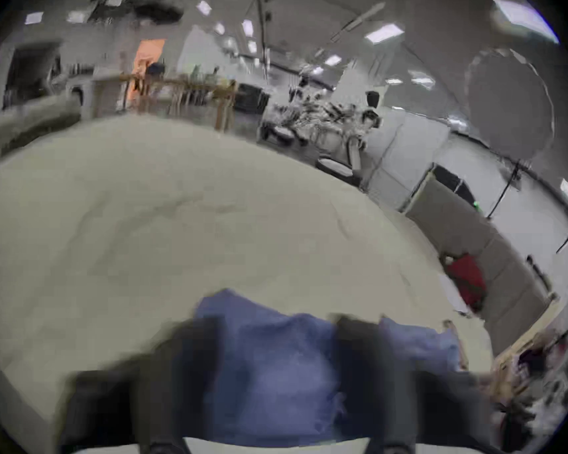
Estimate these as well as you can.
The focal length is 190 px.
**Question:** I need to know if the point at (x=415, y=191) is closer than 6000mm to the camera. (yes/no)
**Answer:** yes

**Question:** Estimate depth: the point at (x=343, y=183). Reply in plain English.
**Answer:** Somewhere near 933mm.

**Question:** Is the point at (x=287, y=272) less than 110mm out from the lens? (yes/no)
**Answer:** no

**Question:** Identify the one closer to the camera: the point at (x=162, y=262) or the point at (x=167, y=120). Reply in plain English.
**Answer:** The point at (x=162, y=262) is nearer the lens.

